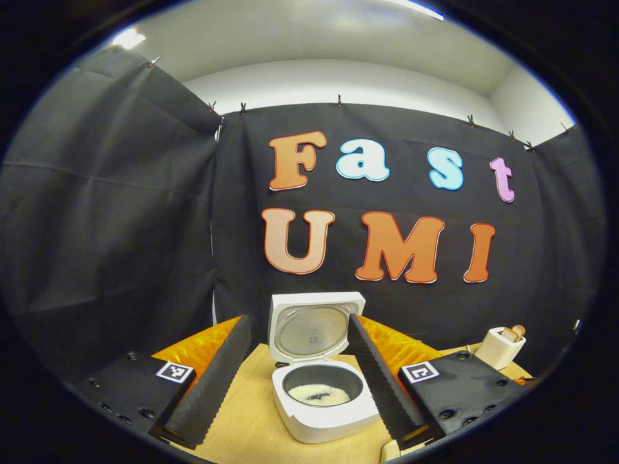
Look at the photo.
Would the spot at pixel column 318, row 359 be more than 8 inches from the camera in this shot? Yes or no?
Yes.
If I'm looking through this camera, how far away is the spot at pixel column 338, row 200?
33.9 inches.
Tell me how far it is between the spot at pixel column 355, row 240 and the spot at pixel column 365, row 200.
7.8 inches.
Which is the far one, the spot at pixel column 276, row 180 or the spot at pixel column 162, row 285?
The spot at pixel column 276, row 180.
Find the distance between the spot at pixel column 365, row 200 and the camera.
32.9 inches.
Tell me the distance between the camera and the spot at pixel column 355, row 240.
32.6 inches.
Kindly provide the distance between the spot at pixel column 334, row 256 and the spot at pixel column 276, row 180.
18.6 inches.
